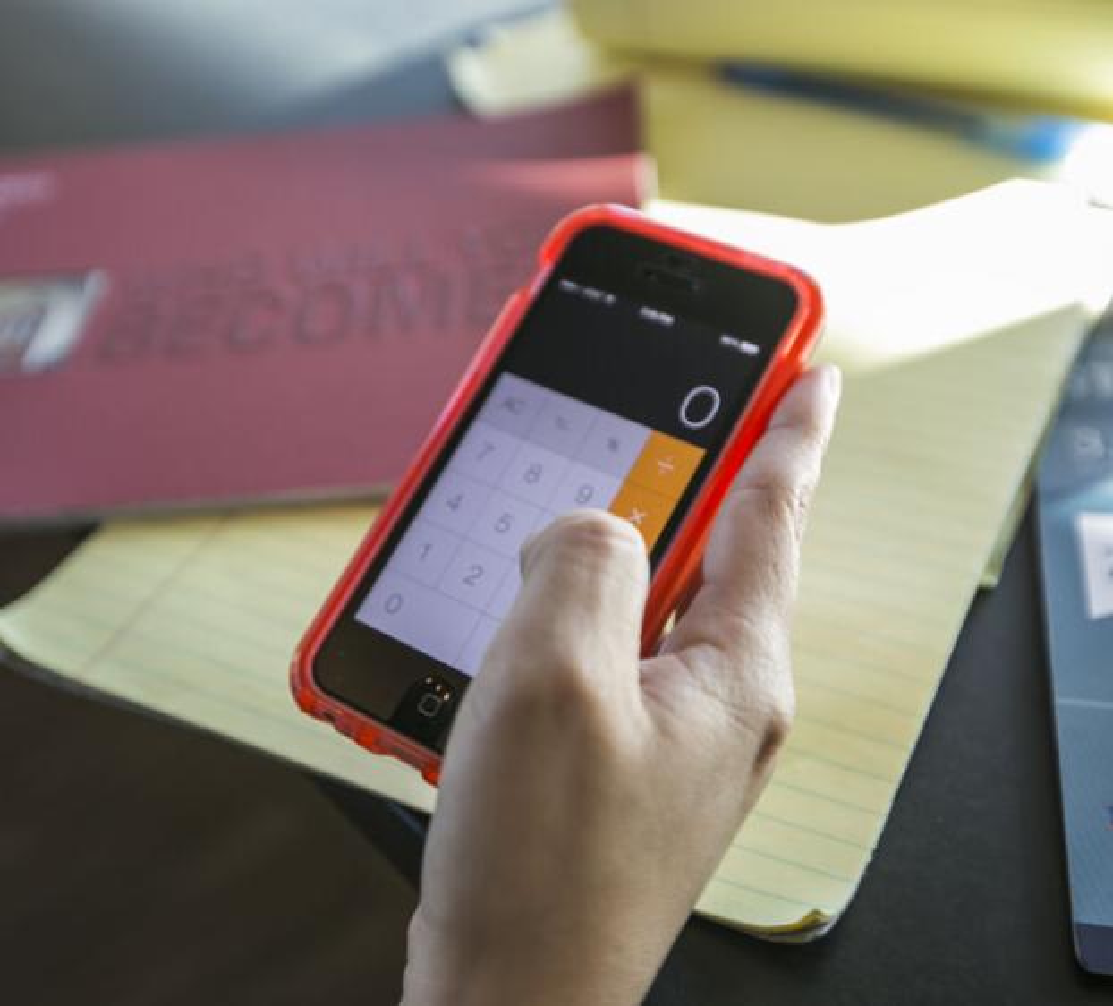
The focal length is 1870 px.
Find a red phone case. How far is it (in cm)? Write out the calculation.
Position in the image: (457, 405)
Edge pixels: (306, 711), (790, 265)
Apparent size = sqrt((790 - 306)**2 + (711 - 265)**2) = 658 px
True size ~ 13.6 cm
Depth = focal length * true size / apparent size = 1870 * 13.6 / 658 = 38.7 cm
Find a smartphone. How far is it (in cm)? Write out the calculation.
Position in the image: (555, 443)
Edge pixels: (324, 716), (748, 255)
Apparent size = sqrt((748 - 324)**2 + (716 - 255)**2) = 626 px
True size ~ 13.2 cm
Depth = focal length * true size / apparent size = 1870 * 13.2 / 626 = 39.4 cm
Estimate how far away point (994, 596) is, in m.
0.401
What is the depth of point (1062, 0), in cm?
47.4
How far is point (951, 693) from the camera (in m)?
0.385
